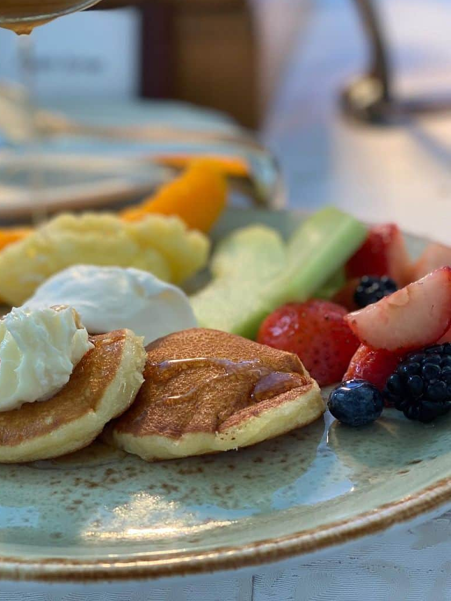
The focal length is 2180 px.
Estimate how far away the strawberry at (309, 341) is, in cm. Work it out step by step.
Edge pixels: (270, 314), (347, 369)
Physical span ≈ 3.2 cm
Apparent span = √((347 − 270)² + (369 − 314)²) = 95 px
Distance = focal length × physical span / apparent span = 2180 × 3.2 / 95 = 73.4 cm
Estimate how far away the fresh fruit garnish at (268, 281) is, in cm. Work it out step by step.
Edge pixels: (198, 326), (354, 217)
Physical span ≈ 6.9 cm
Apparent span = √((354 − 198)² + (326 − 217)²) = 190 px
Distance = focal length × physical span / apparent span = 2180 × 6.9 / 190 = 79.2 cm
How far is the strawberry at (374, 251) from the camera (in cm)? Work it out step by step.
Edge pixels: (345, 266), (411, 266)
Physical span ≈ 2.4 cm
Apparent span = 411 − 345 = 66 px
Distance = focal length × physical span / apparent span = 2180 × 2.4 / 66 = 79.3 cm
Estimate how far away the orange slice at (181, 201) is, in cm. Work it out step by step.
Edge pixels: (121, 213), (221, 212)
Physical span ≈ 4.1 cm
Apparent span = √((221 − 121)² + (213 − 212)²) = 100 px
Distance = focal length × physical span / apparent span = 2180 × 4.1 / 100 = 89.4 cm
